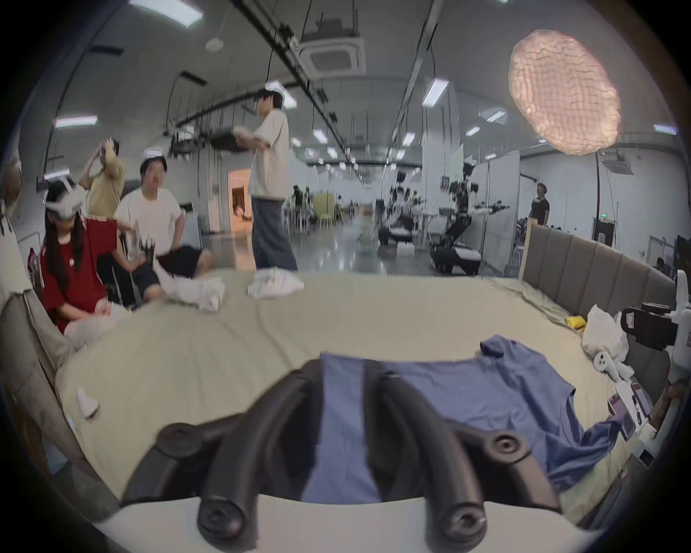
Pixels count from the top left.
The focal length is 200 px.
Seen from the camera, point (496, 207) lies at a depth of 2038 millimetres.
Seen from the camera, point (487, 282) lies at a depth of 924 millimetres.
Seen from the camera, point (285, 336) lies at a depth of 535 millimetres.
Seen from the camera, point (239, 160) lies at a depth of 5803 millimetres.
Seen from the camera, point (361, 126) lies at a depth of 5796 millimetres.
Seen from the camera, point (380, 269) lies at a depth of 2706 millimetres.
